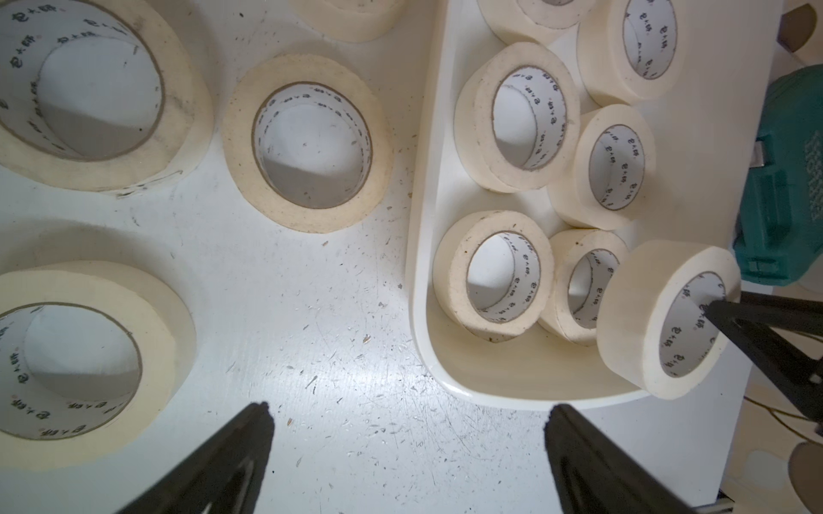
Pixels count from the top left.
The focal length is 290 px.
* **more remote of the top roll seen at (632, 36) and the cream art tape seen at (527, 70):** the top roll
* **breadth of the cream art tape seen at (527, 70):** 11.7 cm
